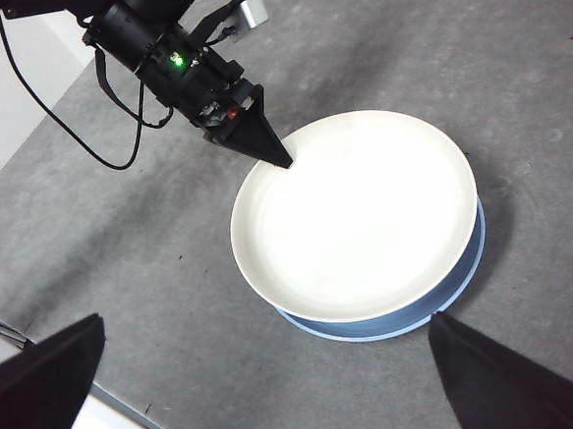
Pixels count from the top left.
the white plate at pixel 344,236 L/R of the jaws = right
fingertip plane to the white plate at pixel 344,236 (inches) = 10.1
forward distance from the jaw tips along the approach axis to the blue plate at pixel 403,320 (inches) = 7.0
the blue plate at pixel 403,320 L/R of the jaws = right
